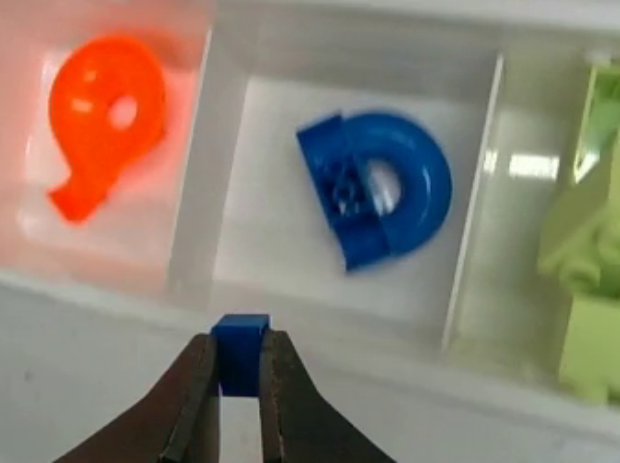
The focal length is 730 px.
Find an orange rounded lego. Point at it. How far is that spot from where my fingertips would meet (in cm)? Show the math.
Where the fingertips would meet: at (243, 349), depth ≈ 14.9 cm
Orange rounded lego: at (107, 70), depth ≈ 25.6 cm
Ahead = object depth − fingertip depth = 25.6 − 14.9 = 10.7 cm
Right of the fingertips ≈ -5.2 cm
Down from the fingertips ≈ -8.4 cm
Straight-line distance = √(ahead² + right² + down²) = √(10.7² + (-5.2)² + (-8.4)²) = 14.6 cm
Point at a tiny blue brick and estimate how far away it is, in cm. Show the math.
Location: (238, 333)
Edge pixels: (241, 315), (241, 395)
Apparent size = 395 − 315 = 80 px
True size ≈ 1.7 cm
Depth = focal length × true size / apparent size = 730 × 1.7 / 80 = 15.5 cm
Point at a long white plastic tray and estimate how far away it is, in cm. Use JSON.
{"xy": [214, 230], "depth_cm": 25.1}
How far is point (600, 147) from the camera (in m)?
0.181
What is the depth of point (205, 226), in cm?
24.4
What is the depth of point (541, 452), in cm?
22.7
